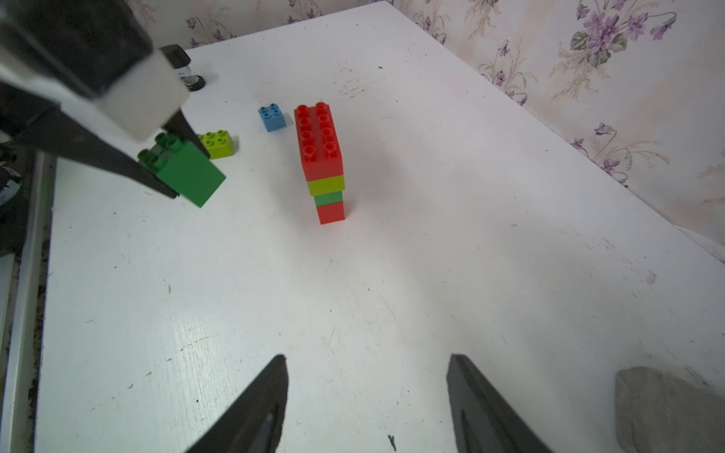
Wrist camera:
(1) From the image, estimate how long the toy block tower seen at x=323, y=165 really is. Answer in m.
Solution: roughly 0.13 m
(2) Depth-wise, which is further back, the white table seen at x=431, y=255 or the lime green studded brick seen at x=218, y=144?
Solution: the lime green studded brick
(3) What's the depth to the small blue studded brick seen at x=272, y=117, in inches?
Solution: roughly 16 in
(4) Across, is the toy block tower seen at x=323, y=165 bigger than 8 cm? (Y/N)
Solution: N
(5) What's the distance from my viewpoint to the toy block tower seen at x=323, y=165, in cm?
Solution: roughly 21 cm
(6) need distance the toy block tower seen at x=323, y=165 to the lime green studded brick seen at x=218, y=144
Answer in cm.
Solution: roughly 25 cm
